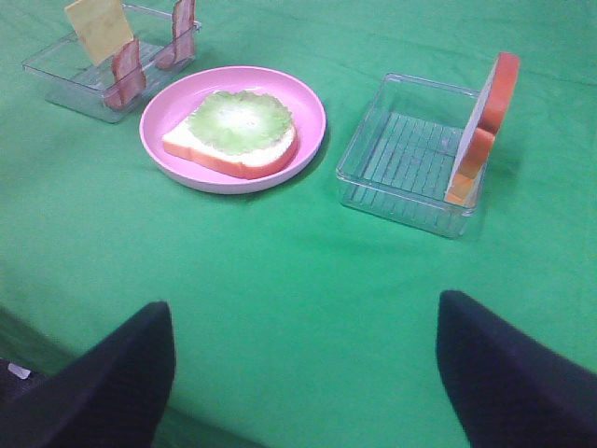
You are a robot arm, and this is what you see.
What's the depth of the spot at pixel (187, 98) in this frame? 572 millimeters
If I'm looking through this camera, how far away is the spot at pixel (355, 287)? 412 millimeters
From where this photo was taken, how far away is the spot at pixel (444, 94)? 558 millimeters
Please compute the straight-line distance between the spot at pixel (355, 287) and the spot at pixel (444, 94). 279 millimeters
Is the gap between the camera and the spot at pixel (366, 240) smaller than 200 millimeters? No
